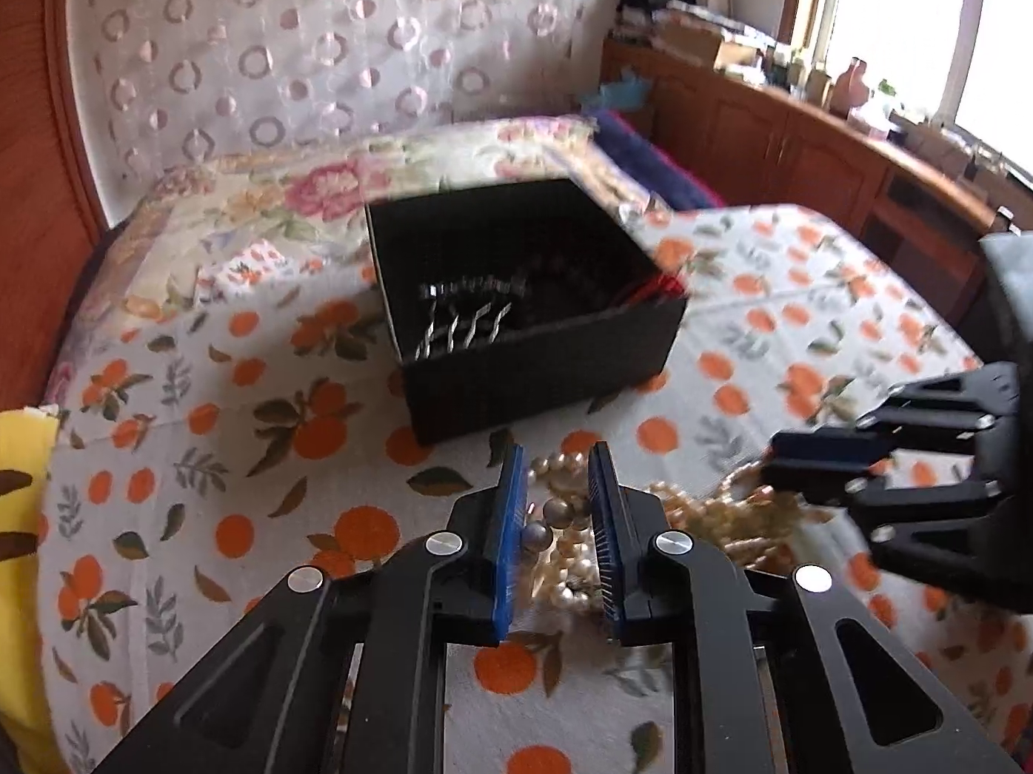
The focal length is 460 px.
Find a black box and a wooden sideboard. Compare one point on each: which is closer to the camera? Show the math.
Black box: pixel (586, 345), depth ≈ 18.8 cm
Wooden sideboard: pixel (758, 145), depth ≈ 137.6 cm
Depths: 18.8 < 137.6
Closer: black box
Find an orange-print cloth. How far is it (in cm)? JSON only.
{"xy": [240, 442], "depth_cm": 17.8}
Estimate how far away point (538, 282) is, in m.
0.271
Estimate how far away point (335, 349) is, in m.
0.227
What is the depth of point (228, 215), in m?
0.813
